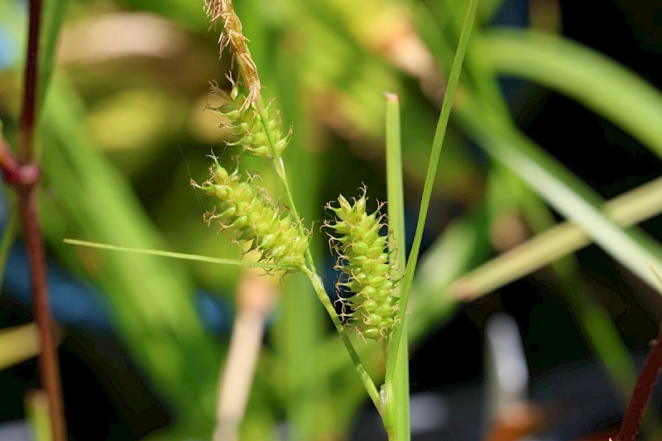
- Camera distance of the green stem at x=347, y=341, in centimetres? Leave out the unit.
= 10.2
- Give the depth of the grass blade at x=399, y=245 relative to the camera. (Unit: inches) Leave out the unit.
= 4.6
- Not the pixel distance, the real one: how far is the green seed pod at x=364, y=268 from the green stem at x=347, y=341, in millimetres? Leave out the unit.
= 7
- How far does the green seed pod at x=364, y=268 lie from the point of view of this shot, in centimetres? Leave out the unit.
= 10.2
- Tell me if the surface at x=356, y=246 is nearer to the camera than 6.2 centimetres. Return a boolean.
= false
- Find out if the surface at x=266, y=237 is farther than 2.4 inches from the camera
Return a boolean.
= true
